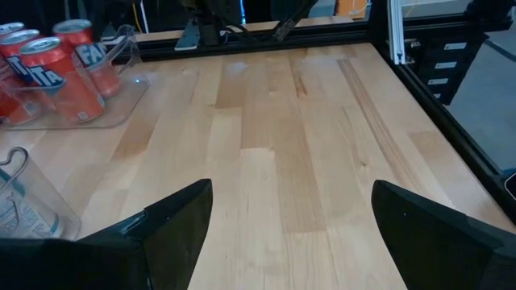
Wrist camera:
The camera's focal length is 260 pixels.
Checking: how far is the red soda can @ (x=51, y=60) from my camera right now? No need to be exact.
374 millimeters
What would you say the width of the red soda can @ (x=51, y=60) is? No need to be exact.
63 millimeters
